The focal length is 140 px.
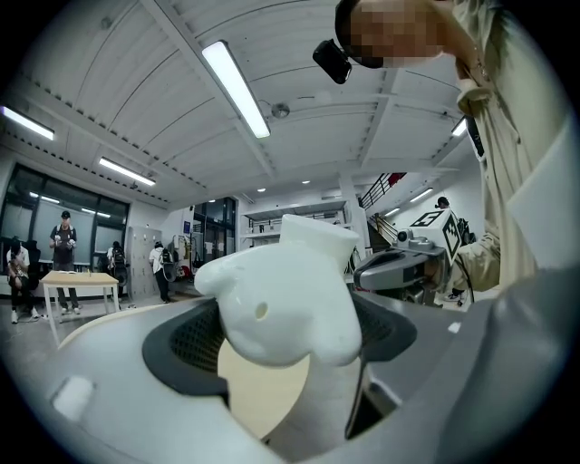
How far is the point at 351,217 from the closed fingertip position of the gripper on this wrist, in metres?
2.579

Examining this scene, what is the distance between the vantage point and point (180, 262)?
3.828 metres

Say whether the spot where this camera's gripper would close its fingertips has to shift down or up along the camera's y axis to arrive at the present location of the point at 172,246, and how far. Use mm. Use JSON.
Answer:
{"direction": "down", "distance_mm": 415}

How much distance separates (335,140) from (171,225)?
5.377m

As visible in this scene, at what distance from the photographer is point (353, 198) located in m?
2.488

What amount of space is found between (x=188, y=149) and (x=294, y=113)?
6.095 feet

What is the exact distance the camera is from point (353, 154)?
8.329 feet

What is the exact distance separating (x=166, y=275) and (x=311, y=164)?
4229mm

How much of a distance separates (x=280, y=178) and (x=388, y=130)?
241.7cm

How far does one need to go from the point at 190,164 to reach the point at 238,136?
1297mm

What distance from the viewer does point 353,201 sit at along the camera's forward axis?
96.99 inches

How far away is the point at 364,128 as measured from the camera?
1.817 m

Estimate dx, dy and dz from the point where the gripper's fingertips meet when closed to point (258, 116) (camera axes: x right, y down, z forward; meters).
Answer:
(-0.346, -1.344, 1.137)

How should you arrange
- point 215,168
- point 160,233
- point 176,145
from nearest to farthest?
point 176,145
point 215,168
point 160,233

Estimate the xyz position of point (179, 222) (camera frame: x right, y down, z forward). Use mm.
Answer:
(-3984, -338, 4236)

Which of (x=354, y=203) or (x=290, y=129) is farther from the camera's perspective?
(x=354, y=203)

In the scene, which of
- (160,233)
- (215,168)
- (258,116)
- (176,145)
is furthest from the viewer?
(160,233)

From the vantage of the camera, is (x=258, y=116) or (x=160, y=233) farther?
(x=160, y=233)

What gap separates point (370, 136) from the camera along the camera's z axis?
190.5 centimetres

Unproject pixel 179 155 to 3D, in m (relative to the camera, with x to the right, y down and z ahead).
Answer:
(-2.026, -1.421, 1.953)

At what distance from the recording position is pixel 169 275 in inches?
102.05

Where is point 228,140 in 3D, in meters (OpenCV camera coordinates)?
(-0.988, -1.495, 1.906)

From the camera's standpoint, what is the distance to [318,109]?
149.7 cm

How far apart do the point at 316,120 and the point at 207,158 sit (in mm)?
2057

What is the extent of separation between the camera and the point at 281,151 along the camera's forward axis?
241.0 centimetres

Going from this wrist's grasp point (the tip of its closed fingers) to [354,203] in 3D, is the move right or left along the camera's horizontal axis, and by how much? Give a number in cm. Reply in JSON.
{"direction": "right", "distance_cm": 125.4}
